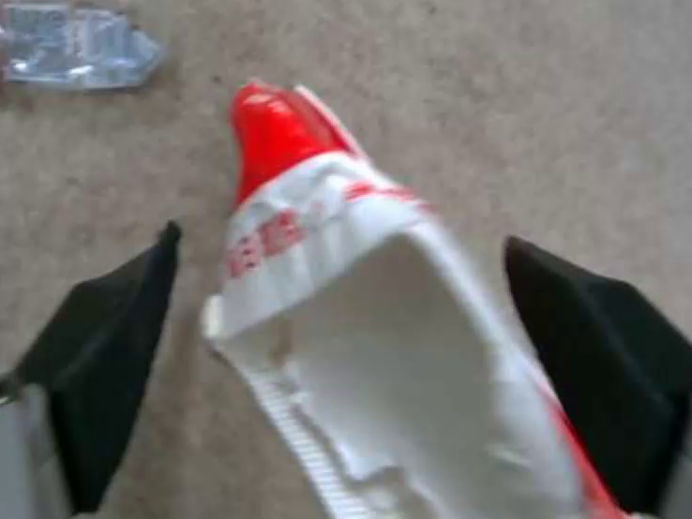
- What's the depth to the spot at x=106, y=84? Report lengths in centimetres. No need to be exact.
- Depth: 16 cm.
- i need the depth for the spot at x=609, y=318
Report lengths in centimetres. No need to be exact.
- 10 cm or so.
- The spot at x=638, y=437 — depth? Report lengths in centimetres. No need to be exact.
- Roughly 9 cm from the viewpoint.
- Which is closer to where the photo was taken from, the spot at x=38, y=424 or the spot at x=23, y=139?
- The spot at x=38, y=424, it seems.
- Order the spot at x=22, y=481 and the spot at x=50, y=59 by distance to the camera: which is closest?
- Should be the spot at x=22, y=481.
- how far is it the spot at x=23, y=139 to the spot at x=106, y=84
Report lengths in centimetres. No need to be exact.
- approx 3 cm
